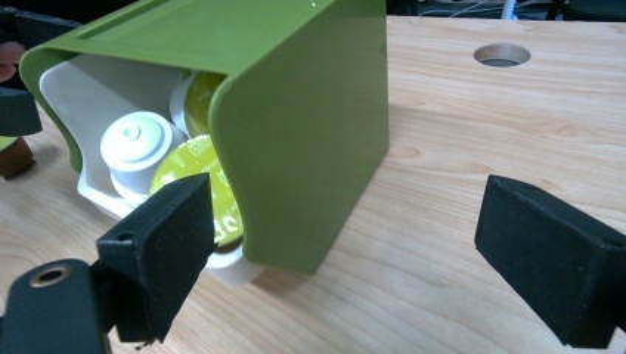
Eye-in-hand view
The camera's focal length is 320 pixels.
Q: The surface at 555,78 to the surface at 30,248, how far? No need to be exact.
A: about 18 in
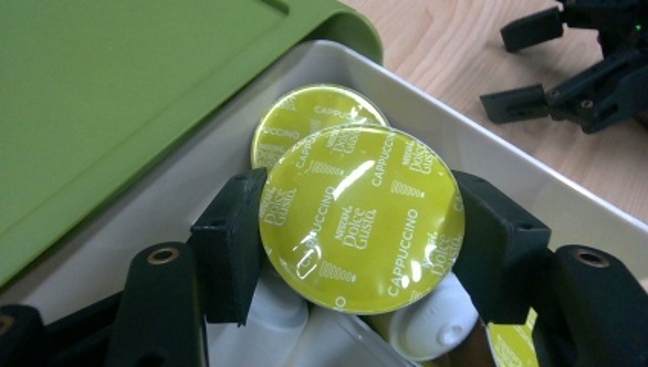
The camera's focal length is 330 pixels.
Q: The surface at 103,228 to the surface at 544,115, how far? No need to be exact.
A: about 10 in
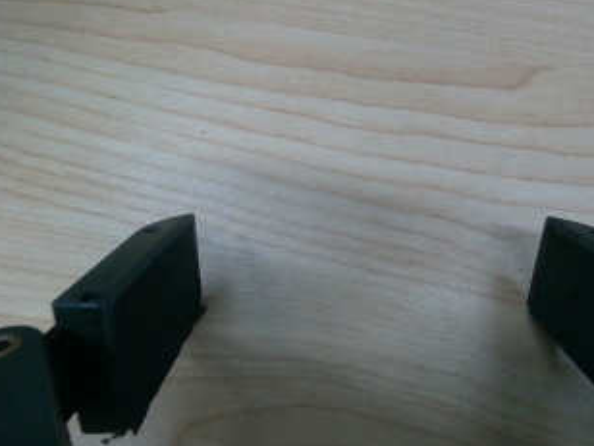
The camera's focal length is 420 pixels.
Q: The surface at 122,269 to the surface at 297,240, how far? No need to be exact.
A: about 2 in
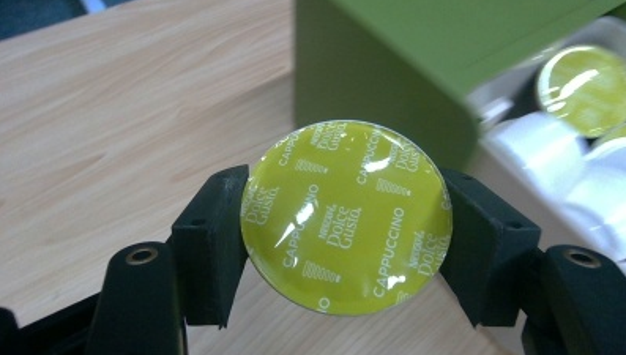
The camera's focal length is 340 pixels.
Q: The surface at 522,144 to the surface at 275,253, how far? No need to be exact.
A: about 5 in
